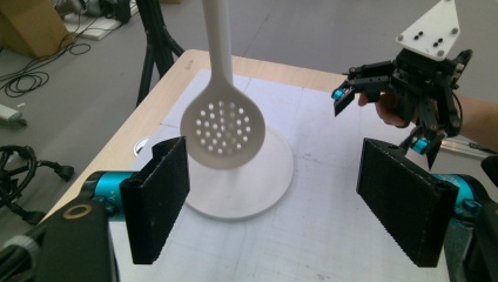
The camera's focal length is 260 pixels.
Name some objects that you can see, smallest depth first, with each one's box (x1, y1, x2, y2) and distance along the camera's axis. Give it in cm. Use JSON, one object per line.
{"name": "beige slotted spoon", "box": [180, 0, 265, 169], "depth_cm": 31.8}
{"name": "white round base", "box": [186, 128, 294, 221], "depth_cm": 40.3}
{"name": "black tripod", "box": [136, 0, 184, 106], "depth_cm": 135.1}
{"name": "cardboard box", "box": [0, 0, 73, 59], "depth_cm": 160.9}

